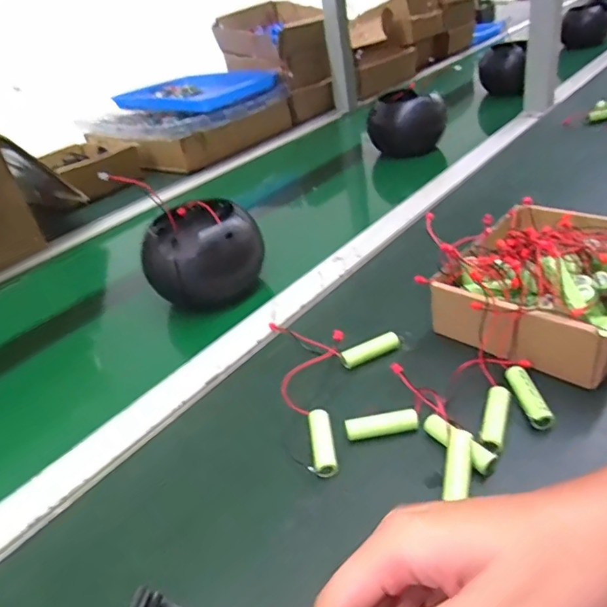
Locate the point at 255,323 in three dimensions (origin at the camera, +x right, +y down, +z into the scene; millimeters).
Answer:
(-48, 20, 490)

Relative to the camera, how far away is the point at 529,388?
0.347 meters

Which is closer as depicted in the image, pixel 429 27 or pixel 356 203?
pixel 356 203

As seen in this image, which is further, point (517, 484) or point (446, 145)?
point (446, 145)

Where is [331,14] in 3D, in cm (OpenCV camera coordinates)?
(5.9, -61.7, 104.2)

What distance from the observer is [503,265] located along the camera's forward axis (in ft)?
1.298

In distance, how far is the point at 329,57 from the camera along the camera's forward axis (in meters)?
1.102

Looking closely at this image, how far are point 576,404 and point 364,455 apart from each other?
155 millimetres

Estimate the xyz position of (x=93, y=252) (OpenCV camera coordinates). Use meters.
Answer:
(-0.376, -0.091, 0.877)

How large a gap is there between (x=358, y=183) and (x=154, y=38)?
68.5 centimetres

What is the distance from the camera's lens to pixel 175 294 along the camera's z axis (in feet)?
1.681

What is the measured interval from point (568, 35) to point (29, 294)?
143.1 centimetres

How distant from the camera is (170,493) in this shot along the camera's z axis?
0.335 m

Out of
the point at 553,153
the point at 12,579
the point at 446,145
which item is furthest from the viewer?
the point at 446,145

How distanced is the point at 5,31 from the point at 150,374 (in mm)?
996

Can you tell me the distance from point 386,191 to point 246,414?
62.3 centimetres

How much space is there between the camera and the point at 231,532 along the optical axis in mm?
308

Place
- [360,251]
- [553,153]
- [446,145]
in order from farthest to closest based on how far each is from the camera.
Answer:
1. [446,145]
2. [553,153]
3. [360,251]

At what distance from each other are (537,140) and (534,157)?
30 mm

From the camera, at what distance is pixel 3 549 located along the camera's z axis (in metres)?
0.325

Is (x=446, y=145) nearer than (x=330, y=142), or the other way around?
(x=330, y=142)

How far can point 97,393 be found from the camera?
84.4cm

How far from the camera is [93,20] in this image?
127.0 centimetres
